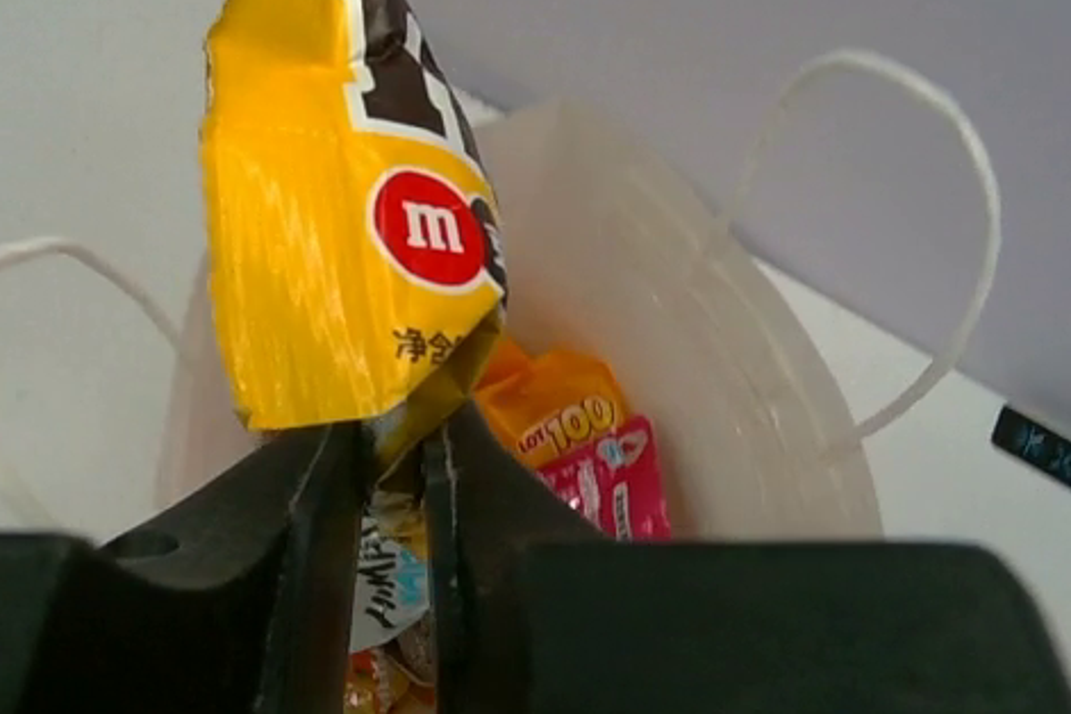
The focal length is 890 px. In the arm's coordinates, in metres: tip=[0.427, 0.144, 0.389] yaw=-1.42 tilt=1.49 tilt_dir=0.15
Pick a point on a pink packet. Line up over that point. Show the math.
Pink packet: at (608, 478)
Where the gripper would land: (397, 385)
Error right in the image ~ 0.089 m
Error up in the image ~ 0.070 m, after correcting for the viewing angle (in raw pixels, the point is below the landing spot)
Image right, in the arm's axes = (cos(yaw), sin(yaw)) = (cos(-1.42), sin(-1.42)) = (0.150, -0.989)
Image up, in the arm's axes = (-sin(yaw), cos(yaw)) = (0.989, 0.150)
Move = error right * image right + error up * image up = 0.089 * (0.150, -0.989) + 0.070 * (0.989, 0.150) = (0.083, -0.078) m
New position = tip + move = (0.427, 0.144) + (0.083, -0.078) = (0.510, 0.066) m
Distance to move = sqrt(0.083**2 + (-0.078)**2) = 0.114 m
Lined up already (within 0.02 m)? 0.114 >= 0.02, so no
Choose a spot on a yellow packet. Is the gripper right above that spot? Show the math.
Yellow packet: at (351, 198)
Where the gripper would land: (397, 385)
Error right in the image ~ -0.008 m
Error up in the image ~ -0.003 m
Image right, in the arm's axes = (cos(yaw), sin(yaw)) = (cos(-1.42), sin(-1.42)) = (0.150, -0.989)
Image up, in the arm's axes = (-sin(yaw), cos(yaw)) = (0.989, 0.150)
Move = error right * image right + error up * image up = -0.008 * (0.150, -0.989) + (-0.003) * (0.989, 0.150) = (-0.004, 0.007) m
New position = tip + move = (0.427, 0.144) + (-0.004, 0.007) = (0.423, 0.151) m
Distance to move = sqrt((-0.004)**2 + 0.007**2) = 0.008 m
Lined up (within 0.02 m)? 0.008 < 0.02, so yes
